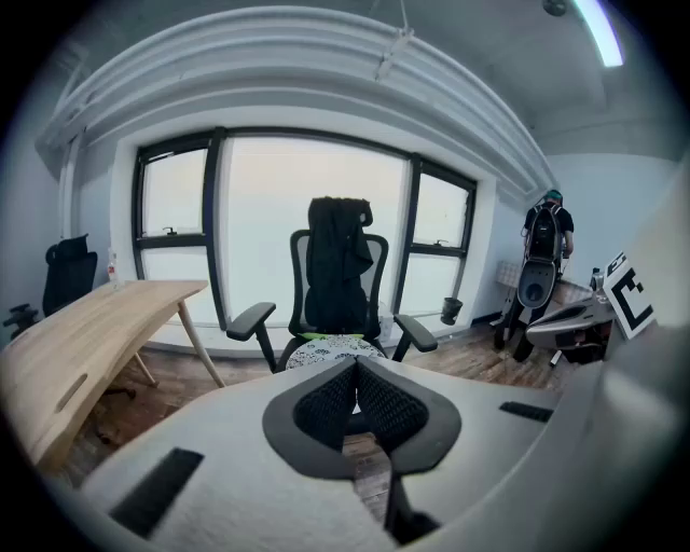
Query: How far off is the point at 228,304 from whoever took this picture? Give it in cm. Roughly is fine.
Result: 129 centimeters
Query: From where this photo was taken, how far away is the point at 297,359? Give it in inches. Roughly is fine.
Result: 24 inches
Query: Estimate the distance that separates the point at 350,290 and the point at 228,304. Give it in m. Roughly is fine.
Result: 1.23 meters
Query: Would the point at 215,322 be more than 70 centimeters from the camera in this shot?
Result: yes
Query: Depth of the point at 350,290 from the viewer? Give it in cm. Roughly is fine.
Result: 81 centimeters
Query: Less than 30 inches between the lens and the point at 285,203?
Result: no
